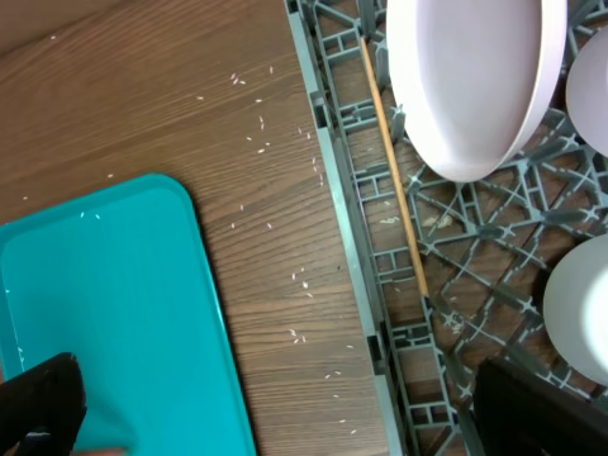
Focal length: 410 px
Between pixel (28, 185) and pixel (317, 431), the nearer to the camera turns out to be pixel (317, 431).
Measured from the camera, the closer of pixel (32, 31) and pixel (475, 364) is pixel (475, 364).
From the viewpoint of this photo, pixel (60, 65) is 49 cm away.
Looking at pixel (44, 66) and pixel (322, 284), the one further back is pixel (44, 66).
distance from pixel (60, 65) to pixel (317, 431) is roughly 52 cm
